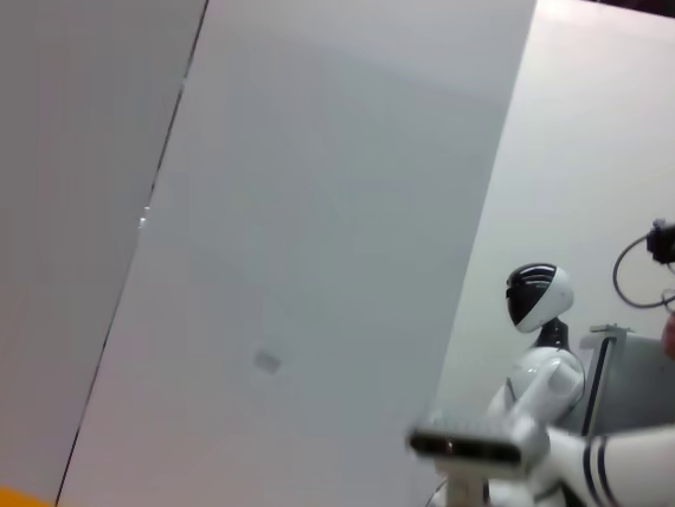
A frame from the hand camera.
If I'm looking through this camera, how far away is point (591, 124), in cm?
Maybe 275.8 cm.
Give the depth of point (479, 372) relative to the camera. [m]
I'd say 2.612 m.
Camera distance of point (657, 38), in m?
It's 2.819 m away.
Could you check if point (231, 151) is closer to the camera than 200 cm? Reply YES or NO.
YES
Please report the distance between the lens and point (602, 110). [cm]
I'd say 276.9 cm.
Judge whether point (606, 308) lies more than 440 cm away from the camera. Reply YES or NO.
NO
